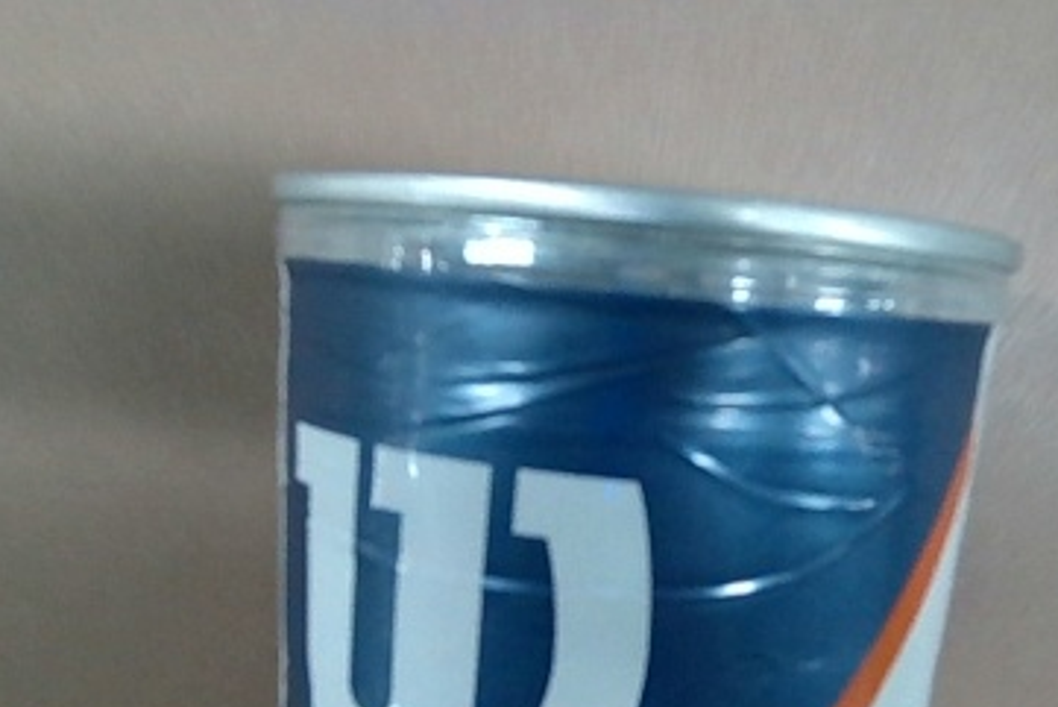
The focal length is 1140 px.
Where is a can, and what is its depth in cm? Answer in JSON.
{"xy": [628, 447], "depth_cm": 8.6}
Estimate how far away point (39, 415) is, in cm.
16.9
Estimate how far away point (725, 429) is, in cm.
8.7
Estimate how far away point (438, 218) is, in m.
0.085
